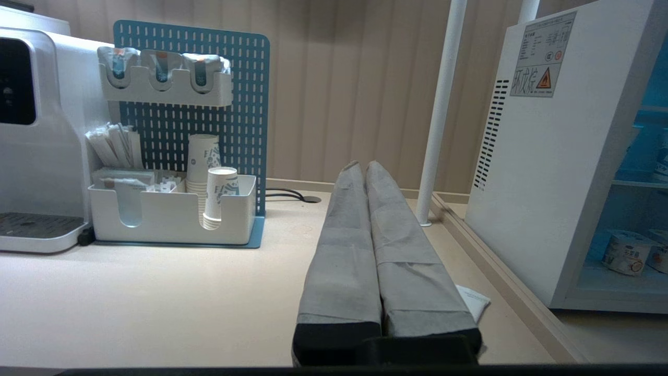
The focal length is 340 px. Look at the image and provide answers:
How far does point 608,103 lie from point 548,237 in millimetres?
210

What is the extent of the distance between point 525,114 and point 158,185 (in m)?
0.68

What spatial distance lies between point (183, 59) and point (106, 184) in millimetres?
258

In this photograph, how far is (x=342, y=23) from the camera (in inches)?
35.22

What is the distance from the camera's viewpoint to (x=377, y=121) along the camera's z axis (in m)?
0.98

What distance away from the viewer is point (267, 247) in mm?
662

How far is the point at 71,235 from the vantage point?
590mm

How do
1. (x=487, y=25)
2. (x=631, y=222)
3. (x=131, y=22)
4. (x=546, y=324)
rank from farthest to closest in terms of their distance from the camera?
(x=487, y=25) → (x=631, y=222) → (x=131, y=22) → (x=546, y=324)

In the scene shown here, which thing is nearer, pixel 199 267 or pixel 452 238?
pixel 199 267

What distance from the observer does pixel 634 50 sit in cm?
41.6

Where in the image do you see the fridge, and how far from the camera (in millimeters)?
[548,156], 548 millimeters

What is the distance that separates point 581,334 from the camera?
19.64 inches

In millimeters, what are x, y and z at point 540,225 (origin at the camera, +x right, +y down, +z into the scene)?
(336, 59, 556)

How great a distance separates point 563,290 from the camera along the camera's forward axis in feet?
1.69

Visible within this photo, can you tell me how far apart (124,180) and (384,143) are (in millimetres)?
667

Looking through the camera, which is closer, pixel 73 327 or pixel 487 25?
pixel 73 327

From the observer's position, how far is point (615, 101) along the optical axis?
1.423 ft

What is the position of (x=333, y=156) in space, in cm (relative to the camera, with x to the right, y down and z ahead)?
(-0.2, -9.9, 101.4)
